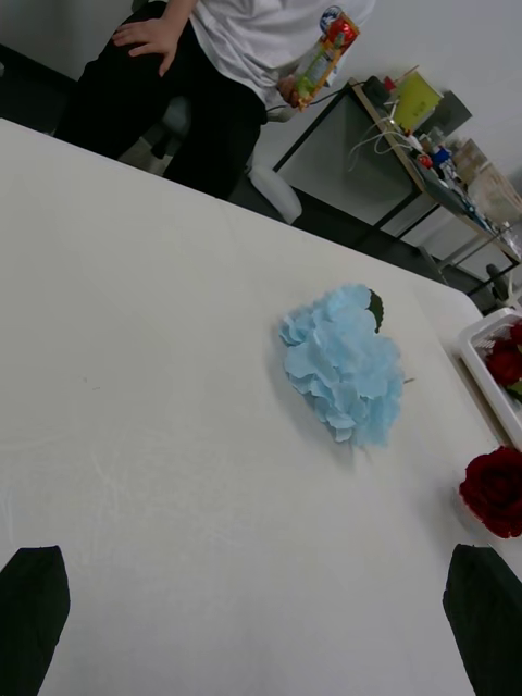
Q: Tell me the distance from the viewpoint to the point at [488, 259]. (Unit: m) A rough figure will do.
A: 3.9m
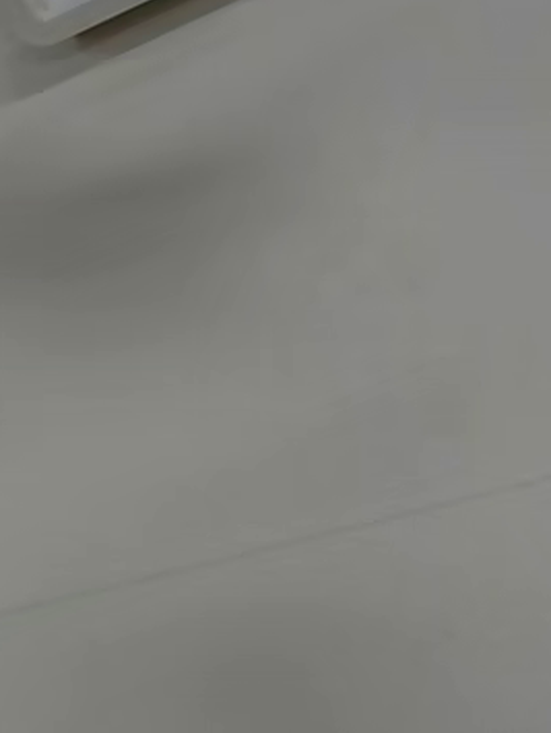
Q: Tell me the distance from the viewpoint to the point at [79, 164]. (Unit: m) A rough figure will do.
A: 0.6m
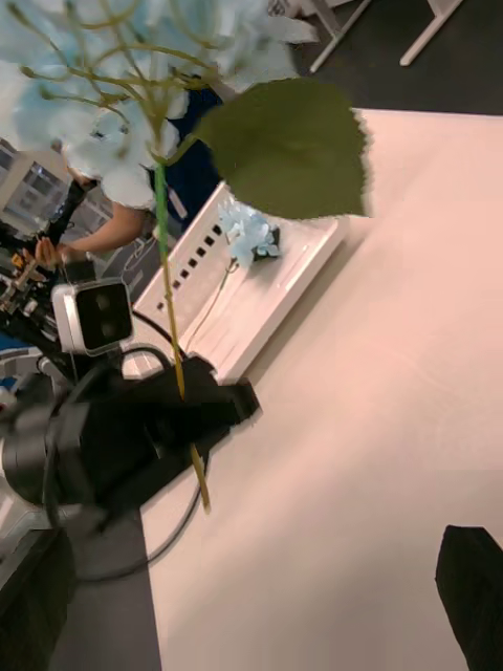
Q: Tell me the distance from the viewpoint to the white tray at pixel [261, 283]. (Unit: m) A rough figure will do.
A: 0.7m
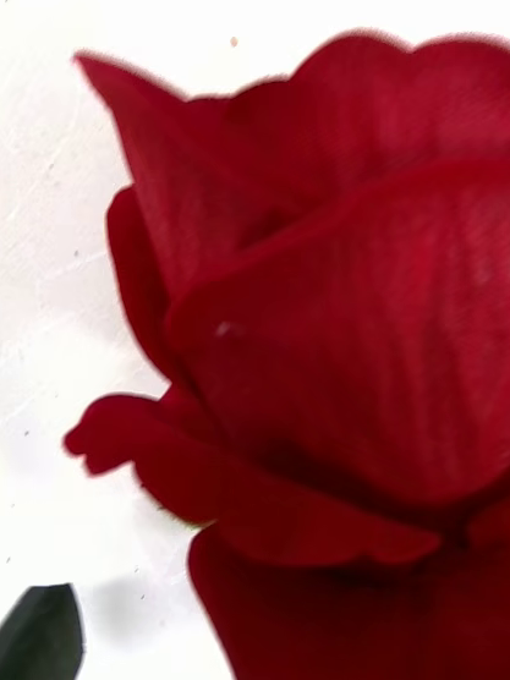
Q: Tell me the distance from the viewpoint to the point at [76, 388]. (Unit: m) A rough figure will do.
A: 0.1m
